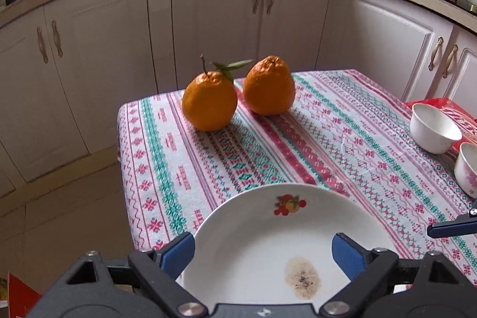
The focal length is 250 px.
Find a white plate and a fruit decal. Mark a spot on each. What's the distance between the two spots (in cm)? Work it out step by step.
White plate: pixel (262, 242), depth ≈ 22.1 cm
Fruit decal: pixel (287, 203), depth ≈ 23.5 cm
Difference in the image plane ≈ 4.2 cm
Depth difference = 23.5 − 22.1 = 1.4 cm
Distance = √(difference in the image plane² + depth difference²) = √(4.2² + 1.4²) = 4.4 cm
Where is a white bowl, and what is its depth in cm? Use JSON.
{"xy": [434, 131], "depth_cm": 33.4}
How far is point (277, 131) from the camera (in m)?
0.361
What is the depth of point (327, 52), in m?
1.157
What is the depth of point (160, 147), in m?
0.311
